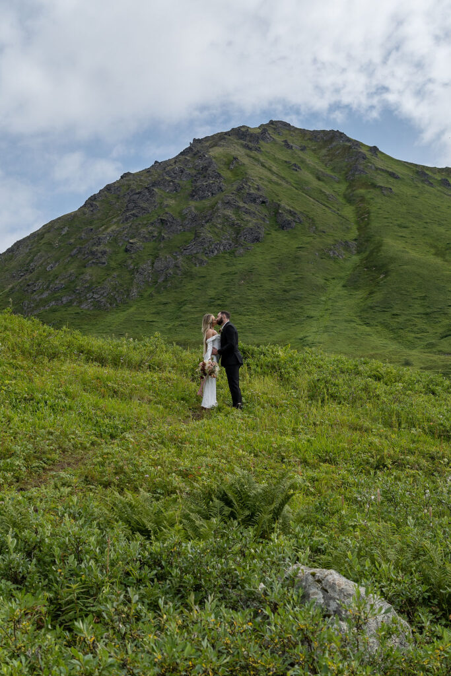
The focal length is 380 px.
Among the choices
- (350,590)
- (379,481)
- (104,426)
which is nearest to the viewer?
(350,590)

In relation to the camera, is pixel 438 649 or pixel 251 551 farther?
pixel 251 551

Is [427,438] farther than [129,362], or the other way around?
[129,362]

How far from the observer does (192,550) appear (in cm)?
425

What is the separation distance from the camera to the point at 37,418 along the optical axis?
1004 cm

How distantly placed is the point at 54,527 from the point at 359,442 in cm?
804

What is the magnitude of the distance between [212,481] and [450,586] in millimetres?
4024

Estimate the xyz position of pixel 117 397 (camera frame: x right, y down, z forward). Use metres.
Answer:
(-3.67, 2.00, 12.98)

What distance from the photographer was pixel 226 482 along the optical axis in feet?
22.1

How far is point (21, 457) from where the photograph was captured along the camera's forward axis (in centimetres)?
816

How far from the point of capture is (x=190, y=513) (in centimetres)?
546

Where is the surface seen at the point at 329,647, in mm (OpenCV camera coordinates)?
(770, 2303, 2848)

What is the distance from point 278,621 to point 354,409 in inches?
446

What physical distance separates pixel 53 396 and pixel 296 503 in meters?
8.11

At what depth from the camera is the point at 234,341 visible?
1407cm

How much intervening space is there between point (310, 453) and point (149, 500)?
4.55 m

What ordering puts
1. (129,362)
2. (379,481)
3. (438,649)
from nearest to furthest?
(438,649)
(379,481)
(129,362)

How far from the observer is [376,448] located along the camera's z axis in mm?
10031

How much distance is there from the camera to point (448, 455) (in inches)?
388

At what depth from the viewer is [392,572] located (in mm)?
4133

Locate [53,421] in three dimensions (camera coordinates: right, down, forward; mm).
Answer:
(-4475, 2177, 9992)

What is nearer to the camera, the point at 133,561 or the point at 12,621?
the point at 12,621

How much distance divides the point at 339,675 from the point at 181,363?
15700 mm
